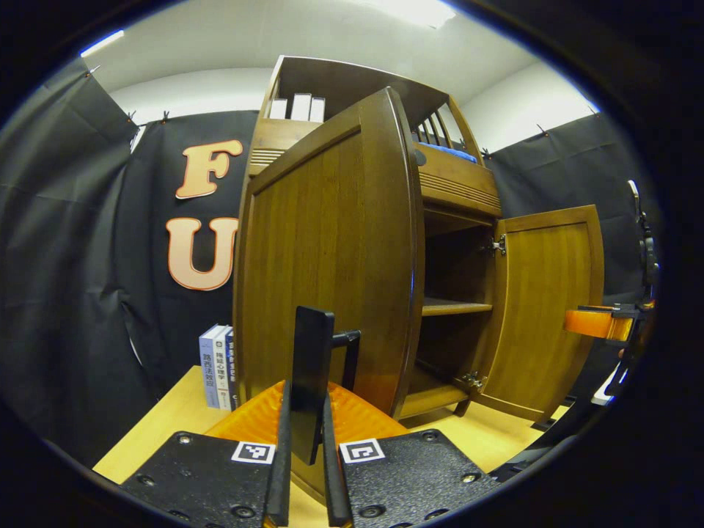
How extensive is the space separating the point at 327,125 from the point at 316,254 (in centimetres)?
14.8

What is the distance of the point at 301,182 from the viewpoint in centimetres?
23.2

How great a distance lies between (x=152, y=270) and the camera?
2.248ft

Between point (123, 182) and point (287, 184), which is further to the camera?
point (123, 182)

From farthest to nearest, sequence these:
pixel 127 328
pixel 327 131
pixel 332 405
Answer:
pixel 127 328, pixel 327 131, pixel 332 405

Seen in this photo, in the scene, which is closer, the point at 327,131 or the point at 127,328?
the point at 327,131

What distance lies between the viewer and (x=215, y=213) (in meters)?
0.748

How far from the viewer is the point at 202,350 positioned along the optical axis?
447mm

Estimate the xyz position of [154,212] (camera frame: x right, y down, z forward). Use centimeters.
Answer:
(-77.9, -25.0, 67.5)

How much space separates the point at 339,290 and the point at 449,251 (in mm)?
570

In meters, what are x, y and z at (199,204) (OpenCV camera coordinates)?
(-0.571, -0.265, 0.730)

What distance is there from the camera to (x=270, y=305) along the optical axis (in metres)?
0.255

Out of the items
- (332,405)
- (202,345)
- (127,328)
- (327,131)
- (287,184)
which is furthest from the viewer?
(127,328)

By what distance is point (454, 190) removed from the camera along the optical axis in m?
0.433

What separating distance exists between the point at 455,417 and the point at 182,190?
129.2 cm

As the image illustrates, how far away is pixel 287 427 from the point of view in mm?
77

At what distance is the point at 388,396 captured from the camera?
0.400 feet

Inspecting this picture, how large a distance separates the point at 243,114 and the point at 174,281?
917 millimetres

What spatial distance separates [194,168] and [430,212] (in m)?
0.896

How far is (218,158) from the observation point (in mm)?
751

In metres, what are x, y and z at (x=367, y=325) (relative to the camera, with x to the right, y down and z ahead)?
(0.011, 0.044, 0.146)

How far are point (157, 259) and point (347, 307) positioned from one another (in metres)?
0.918

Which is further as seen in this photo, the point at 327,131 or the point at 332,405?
the point at 327,131
